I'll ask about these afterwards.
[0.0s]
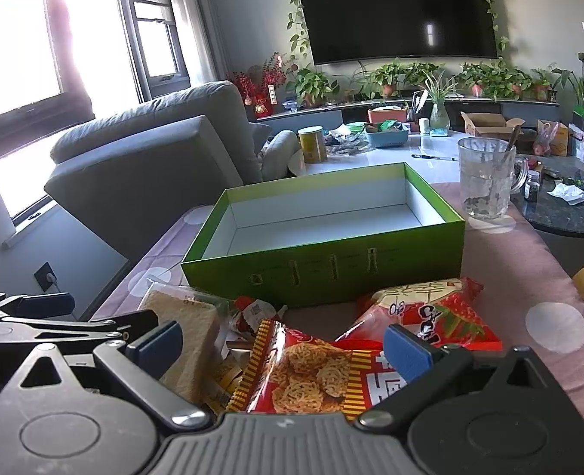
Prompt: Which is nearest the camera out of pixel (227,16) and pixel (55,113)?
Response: Pixel (55,113) is the nearer one.

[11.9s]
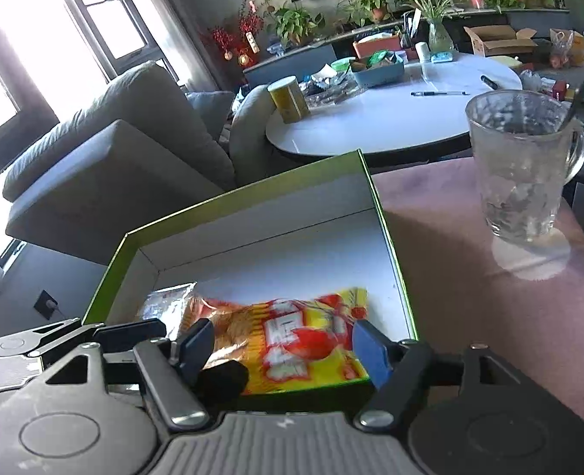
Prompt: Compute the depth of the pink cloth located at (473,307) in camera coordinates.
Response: That's 0.202 m.

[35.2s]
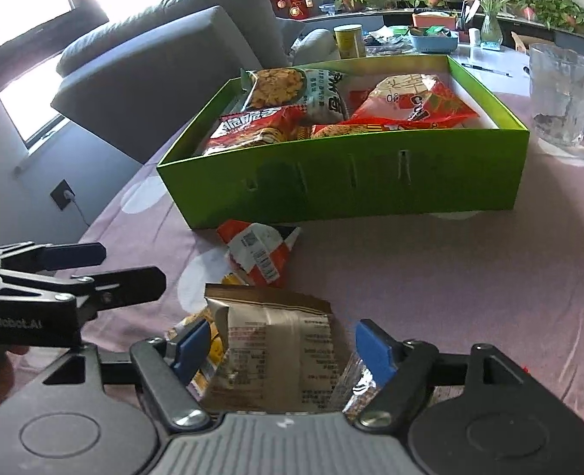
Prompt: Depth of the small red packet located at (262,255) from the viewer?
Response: That's 0.196 m.

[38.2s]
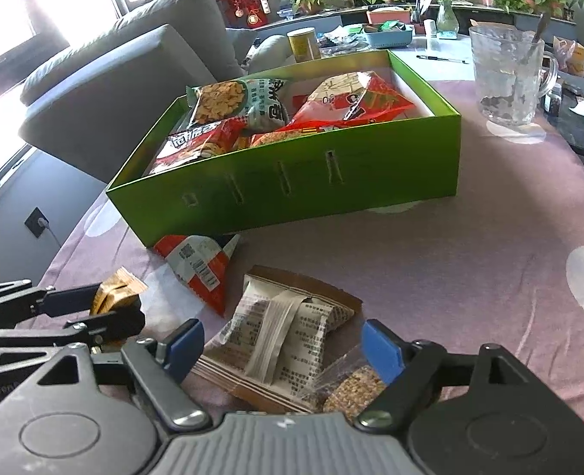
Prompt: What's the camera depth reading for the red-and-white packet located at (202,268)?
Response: Around 0.201 m.

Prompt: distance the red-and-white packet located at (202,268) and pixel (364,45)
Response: They're about 1.032 m apart.

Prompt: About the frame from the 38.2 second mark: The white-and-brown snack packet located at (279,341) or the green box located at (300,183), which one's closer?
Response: The white-and-brown snack packet.

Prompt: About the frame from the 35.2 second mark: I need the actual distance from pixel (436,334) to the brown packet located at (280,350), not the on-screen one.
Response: Best guess: 0.092 m.

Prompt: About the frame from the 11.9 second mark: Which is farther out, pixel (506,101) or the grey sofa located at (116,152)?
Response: The grey sofa located at (116,152) is the farther one.

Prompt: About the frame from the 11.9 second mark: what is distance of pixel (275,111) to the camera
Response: Looks like 1.019 m.

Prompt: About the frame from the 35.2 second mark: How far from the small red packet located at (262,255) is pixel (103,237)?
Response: approx 0.226 m

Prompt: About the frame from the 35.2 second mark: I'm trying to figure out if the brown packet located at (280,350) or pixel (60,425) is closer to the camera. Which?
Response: Pixel (60,425) is nearer the lens.

